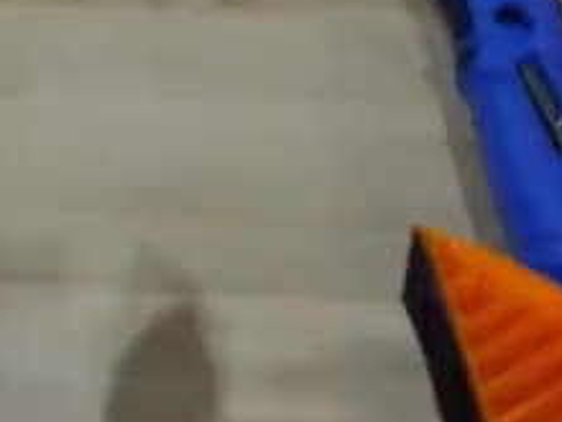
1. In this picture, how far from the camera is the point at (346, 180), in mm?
426 mm, roughly.
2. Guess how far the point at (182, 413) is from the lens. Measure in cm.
About 40.2 cm from the camera.
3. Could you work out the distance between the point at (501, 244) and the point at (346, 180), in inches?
Somewhere around 2.9 in.
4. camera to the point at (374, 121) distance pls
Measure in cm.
The depth is 43.3 cm.
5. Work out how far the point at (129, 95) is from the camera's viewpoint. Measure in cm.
The camera is 43.0 cm from the point at (129, 95).
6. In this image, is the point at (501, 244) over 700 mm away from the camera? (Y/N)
N
